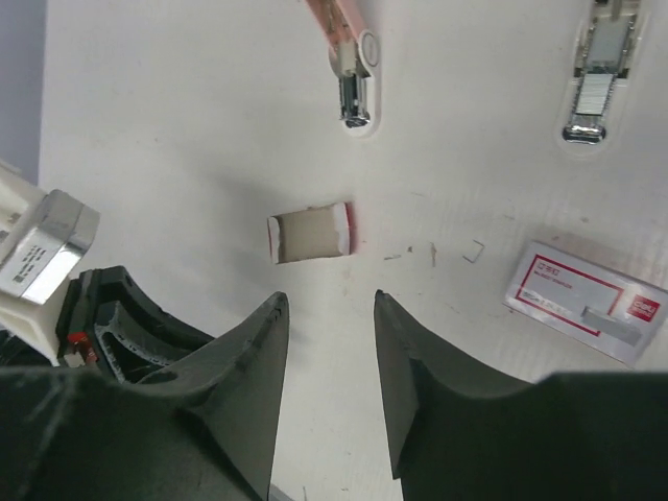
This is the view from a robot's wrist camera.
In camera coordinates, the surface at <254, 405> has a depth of 8.7 cm.
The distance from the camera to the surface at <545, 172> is 22.2 cm.
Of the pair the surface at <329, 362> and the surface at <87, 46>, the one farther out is the surface at <87, 46>.
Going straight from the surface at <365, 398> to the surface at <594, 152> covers 21.1 cm.
